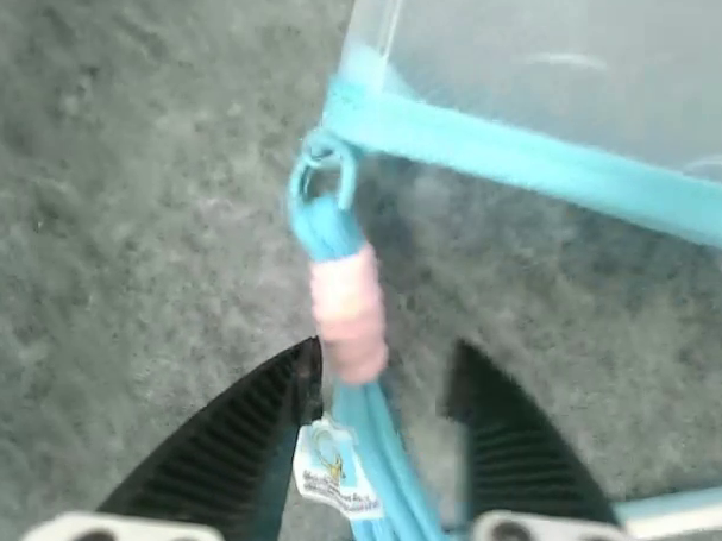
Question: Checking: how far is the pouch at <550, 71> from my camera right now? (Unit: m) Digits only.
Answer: 0.117

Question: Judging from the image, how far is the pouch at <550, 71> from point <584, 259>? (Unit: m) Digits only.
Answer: 0.046

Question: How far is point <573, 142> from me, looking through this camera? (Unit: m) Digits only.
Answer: 0.122

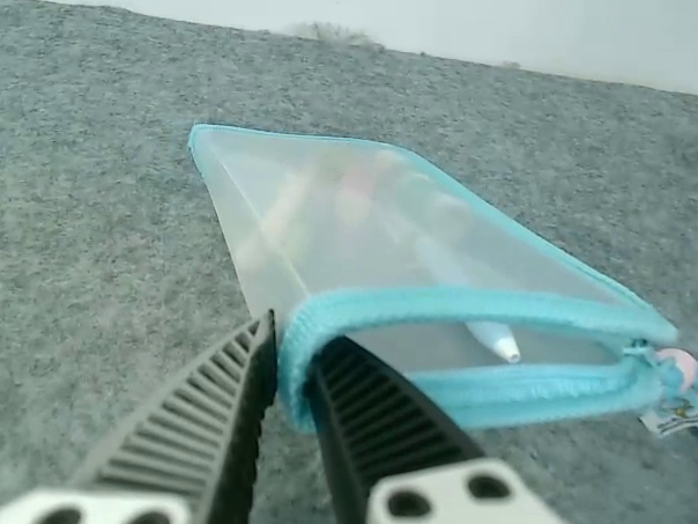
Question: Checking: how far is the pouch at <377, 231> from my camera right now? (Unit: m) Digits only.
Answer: 0.246

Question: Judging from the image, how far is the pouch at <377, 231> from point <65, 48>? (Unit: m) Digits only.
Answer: 0.236

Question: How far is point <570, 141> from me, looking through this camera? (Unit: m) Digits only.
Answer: 0.365

